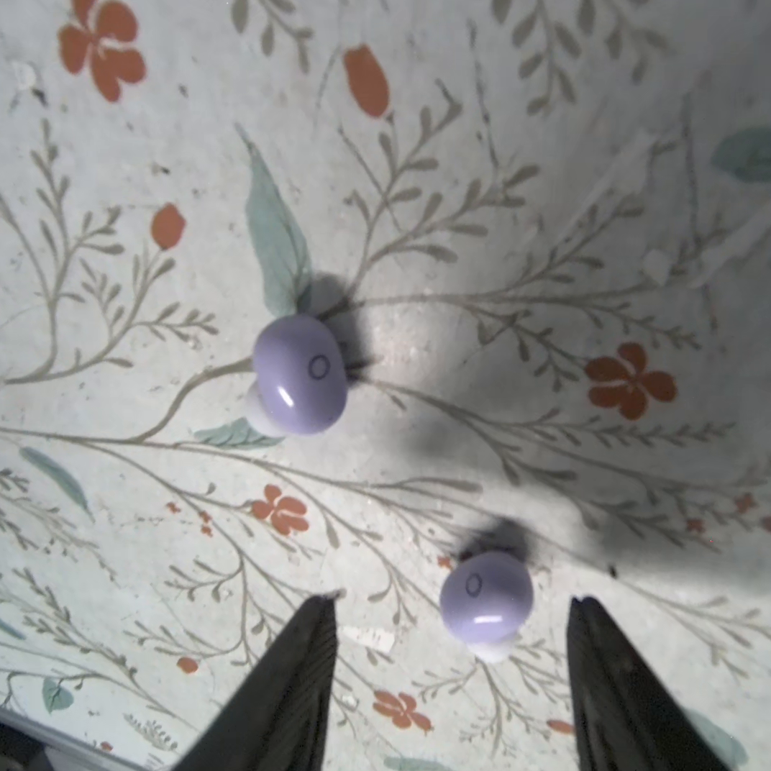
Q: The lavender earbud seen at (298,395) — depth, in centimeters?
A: The camera is separated from the lavender earbud seen at (298,395) by 8.5cm.
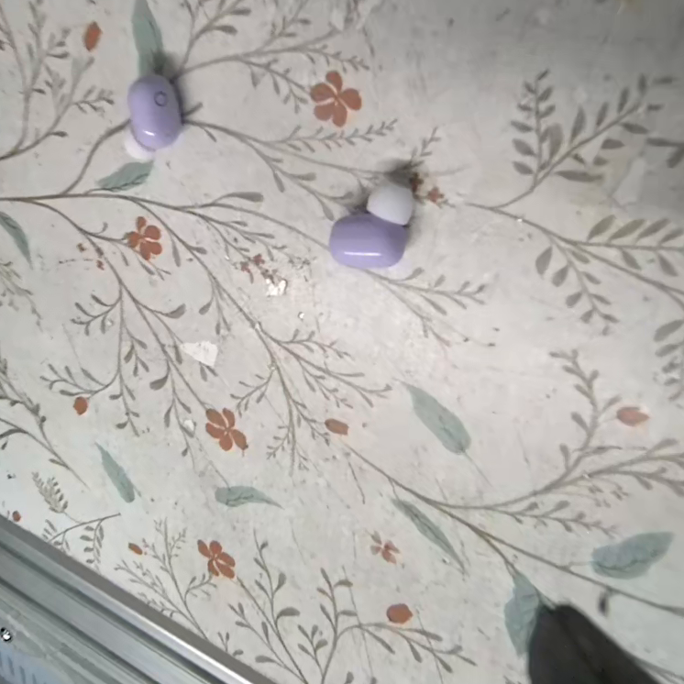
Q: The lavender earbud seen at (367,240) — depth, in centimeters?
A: The camera is separated from the lavender earbud seen at (367,240) by 16.8cm.
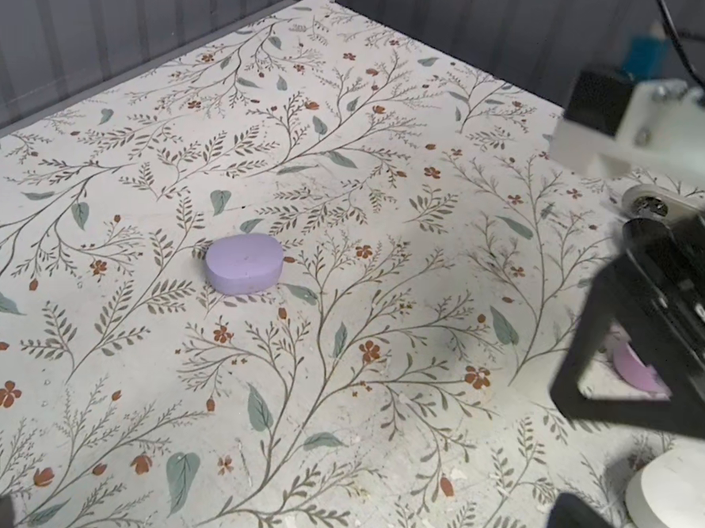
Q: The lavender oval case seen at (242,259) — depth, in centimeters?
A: The camera is separated from the lavender oval case seen at (242,259) by 40.1cm.
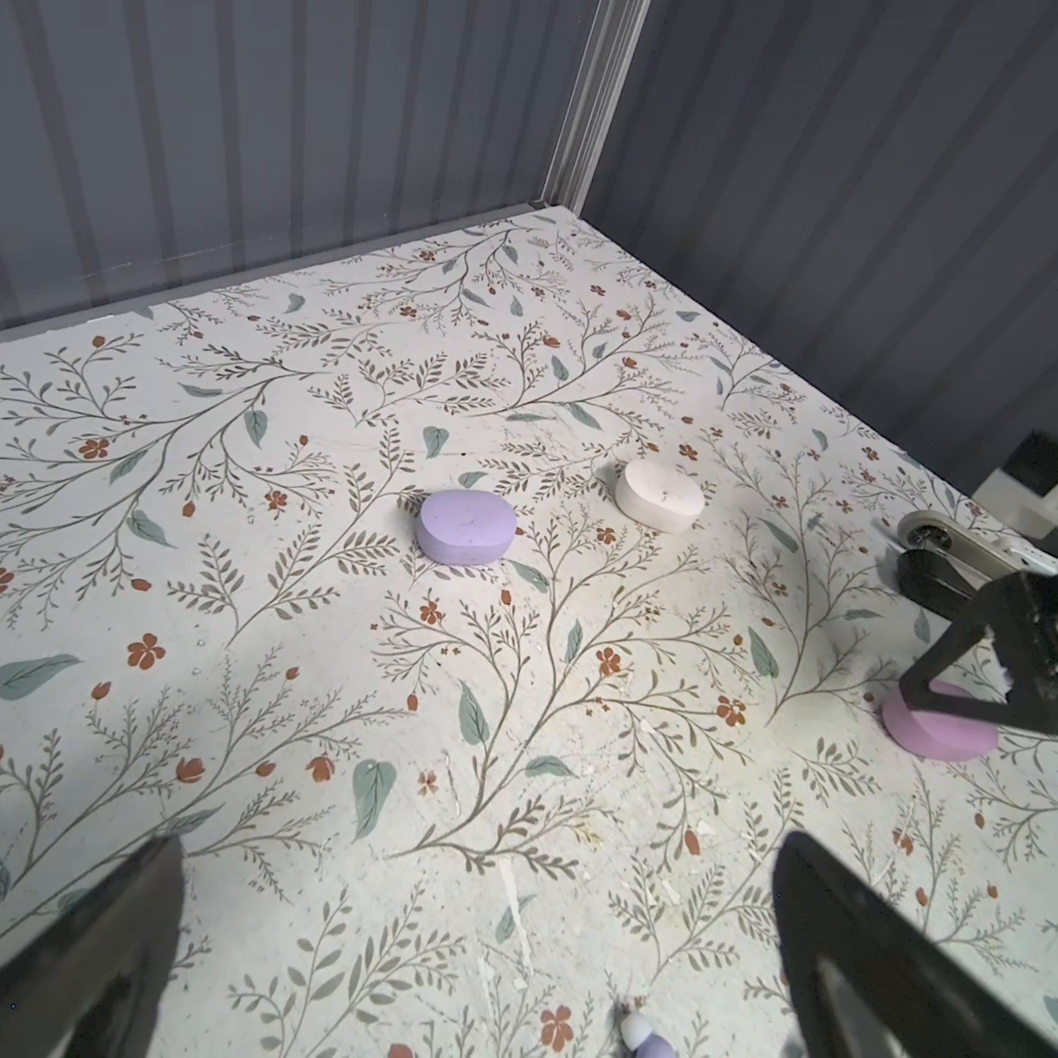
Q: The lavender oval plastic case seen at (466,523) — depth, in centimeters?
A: The camera is separated from the lavender oval plastic case seen at (466,523) by 34.9cm.
